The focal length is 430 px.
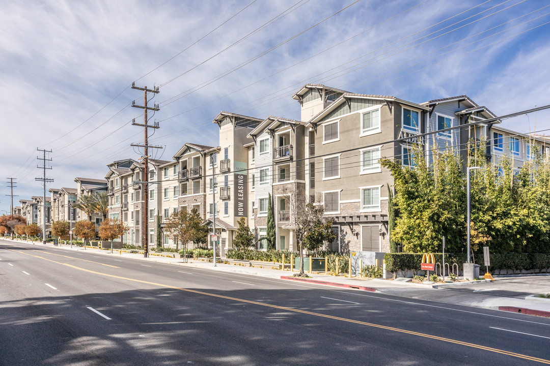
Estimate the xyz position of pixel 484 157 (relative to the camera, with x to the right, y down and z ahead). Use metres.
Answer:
(17.09, -2.06, 35.38)

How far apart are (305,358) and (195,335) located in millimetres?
3031

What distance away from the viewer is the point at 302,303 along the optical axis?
15.7 m

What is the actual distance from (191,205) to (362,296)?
38.1 meters

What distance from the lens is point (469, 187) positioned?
26000mm

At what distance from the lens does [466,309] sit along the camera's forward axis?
53.7 ft

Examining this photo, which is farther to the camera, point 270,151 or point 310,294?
point 270,151

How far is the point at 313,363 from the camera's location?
8.05 metres

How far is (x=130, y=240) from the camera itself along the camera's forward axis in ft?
238

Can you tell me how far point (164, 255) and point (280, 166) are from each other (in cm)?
1862

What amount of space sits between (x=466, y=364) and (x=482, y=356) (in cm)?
85

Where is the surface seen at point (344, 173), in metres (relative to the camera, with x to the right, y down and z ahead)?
(5.66, -0.77, 35.47)

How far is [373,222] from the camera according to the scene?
3250cm

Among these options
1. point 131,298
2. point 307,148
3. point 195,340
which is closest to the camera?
point 195,340

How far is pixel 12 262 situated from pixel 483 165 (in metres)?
38.3

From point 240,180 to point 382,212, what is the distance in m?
19.6

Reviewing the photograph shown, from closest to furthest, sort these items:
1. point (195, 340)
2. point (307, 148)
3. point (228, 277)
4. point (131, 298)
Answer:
point (195, 340), point (131, 298), point (228, 277), point (307, 148)

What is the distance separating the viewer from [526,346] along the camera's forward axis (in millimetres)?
9922

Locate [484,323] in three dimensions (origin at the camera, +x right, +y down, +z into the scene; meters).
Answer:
(6.38, 4.28, 13.20)

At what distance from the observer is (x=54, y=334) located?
1018 cm

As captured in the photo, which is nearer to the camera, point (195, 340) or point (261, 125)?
point (195, 340)

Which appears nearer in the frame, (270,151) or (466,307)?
(466,307)

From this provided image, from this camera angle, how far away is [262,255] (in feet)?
127
